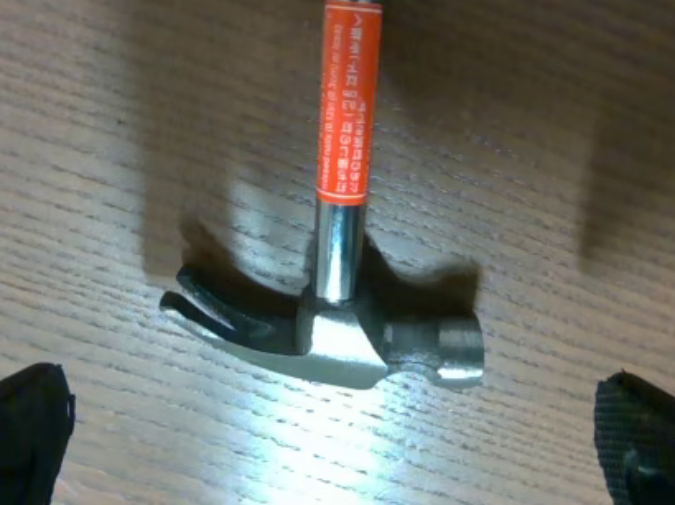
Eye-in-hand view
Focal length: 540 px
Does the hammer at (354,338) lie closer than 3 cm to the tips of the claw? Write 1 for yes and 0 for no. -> 1
